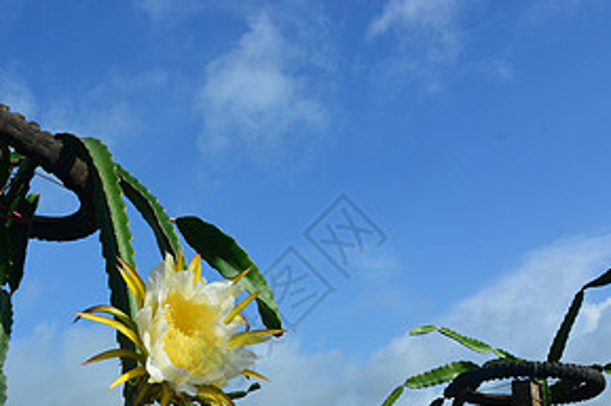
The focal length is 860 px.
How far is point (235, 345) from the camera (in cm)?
170.0
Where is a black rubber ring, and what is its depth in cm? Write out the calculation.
Location: (527, 371)
Endpoints: (447, 388), (603, 379)
Size in the image = √((603 − 447)² + (388 − 379)²) = 156 px
True size ≈ 48.4 cm
Depth = focal length × true size ÷ size in the image = 860 × 48.4 ÷ 156 = 266.8 cm
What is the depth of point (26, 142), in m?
2.14
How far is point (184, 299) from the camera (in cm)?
168.3
